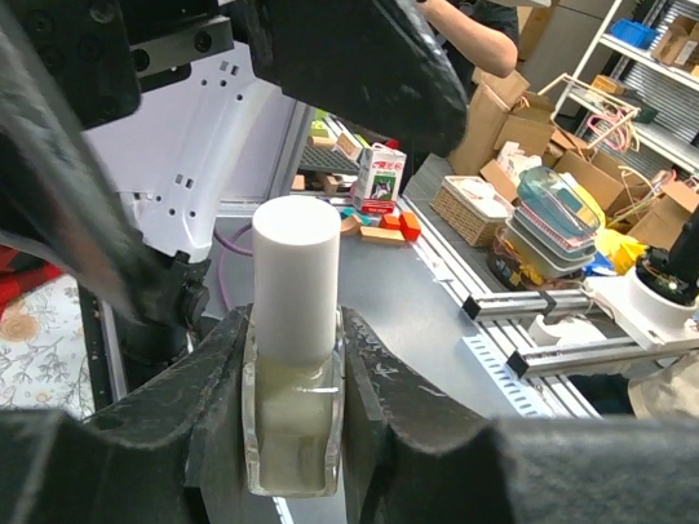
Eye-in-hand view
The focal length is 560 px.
Input: Give me the range from the camera to point (x=459, y=362). No need to be exact.
Output: Point (x=459, y=362) sits about 0.8 m away.
Input: Checking: how far is point (x=666, y=173) from my camera right now? No need to be exact.
Output: 3.5 m from the camera.
Input: Between point (x=26, y=114) and point (x=557, y=90), which is at greater depth?
Output: That's point (x=557, y=90).
Input: What's the distance to point (x=556, y=66) from the camera position? No need to be exact.
Output: Point (x=556, y=66) sits about 4.3 m away.
Input: Between point (x=459, y=362) and point (x=399, y=407), what's the distance? No need to be exact.
Output: Close to 0.7 m.
Input: I need the depth offset of point (x=587, y=218) relative to point (x=399, y=407), please. No need to be exact.
Output: Roughly 2.5 m.
Input: From point (x=556, y=66), how far is point (x=26, y=114)? No need to be exact.
Output: Roughly 4.8 m in a straight line.
